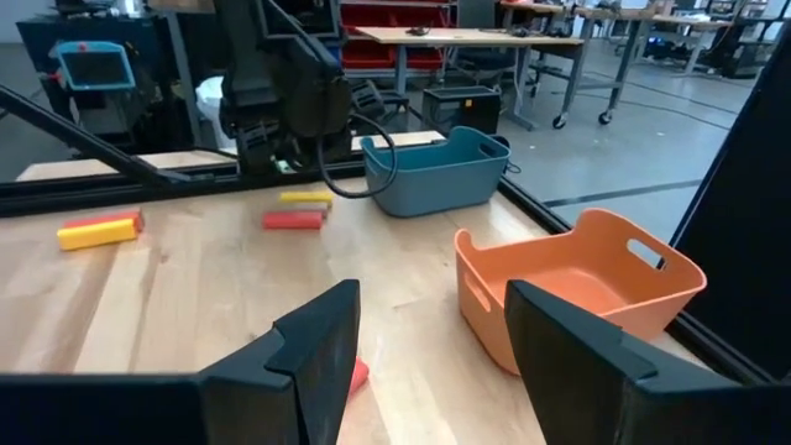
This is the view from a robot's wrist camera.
If we only count the gripper's forward direction, how far is the orange bin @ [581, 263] from the fingertips (m)? -> 0.319m
Where does the orange bin sit, left or right, with respect to the gripper? -> right
How far up or down in the gripper frame must the TCP shift to be aligned with the red block @ [363, 368] (m)? -> down by 0.172m
The red block @ [363, 368], relative to the gripper: left side or right side? -> left
What is the remaining forward travel for the fingers to reach the red block @ [363, 368] (m)? -> 0.172m
